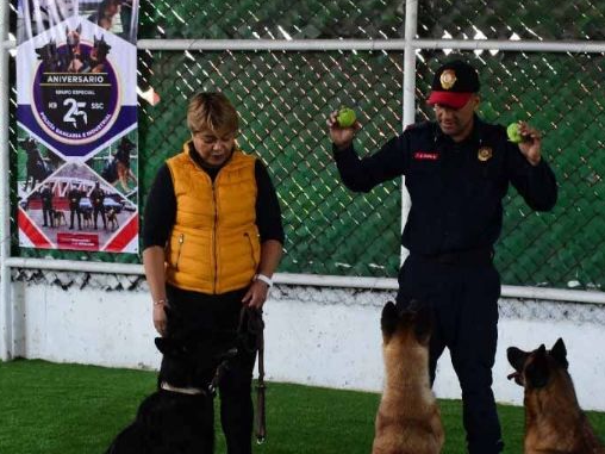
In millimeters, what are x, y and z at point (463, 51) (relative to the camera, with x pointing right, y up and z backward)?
(938, 1018, -5872)

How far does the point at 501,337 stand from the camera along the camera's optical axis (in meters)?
5.86

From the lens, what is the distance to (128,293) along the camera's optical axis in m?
6.71

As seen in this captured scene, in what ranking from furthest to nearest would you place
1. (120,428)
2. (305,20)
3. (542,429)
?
(305,20)
(120,428)
(542,429)

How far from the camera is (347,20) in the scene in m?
6.23

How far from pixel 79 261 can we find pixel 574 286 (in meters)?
3.21

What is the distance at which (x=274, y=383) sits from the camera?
6388 mm

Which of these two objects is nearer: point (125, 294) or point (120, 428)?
point (120, 428)

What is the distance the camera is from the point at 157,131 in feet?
22.0

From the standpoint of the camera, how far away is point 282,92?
640 centimetres

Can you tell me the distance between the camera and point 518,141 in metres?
3.86

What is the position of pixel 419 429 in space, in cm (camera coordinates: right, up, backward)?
(40, -69, -344)

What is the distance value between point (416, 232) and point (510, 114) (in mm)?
1858

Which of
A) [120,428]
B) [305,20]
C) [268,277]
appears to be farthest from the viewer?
[305,20]

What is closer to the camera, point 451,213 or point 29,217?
point 451,213

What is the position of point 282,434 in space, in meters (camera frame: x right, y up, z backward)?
(-0.10, -1.08, -5.29)

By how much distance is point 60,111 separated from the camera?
683cm

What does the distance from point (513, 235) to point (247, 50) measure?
2043mm

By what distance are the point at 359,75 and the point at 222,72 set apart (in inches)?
36.7

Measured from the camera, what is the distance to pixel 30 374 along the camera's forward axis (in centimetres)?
656

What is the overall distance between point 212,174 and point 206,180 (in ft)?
0.13

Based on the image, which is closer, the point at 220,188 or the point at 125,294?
the point at 220,188

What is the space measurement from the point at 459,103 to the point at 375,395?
8.35 feet
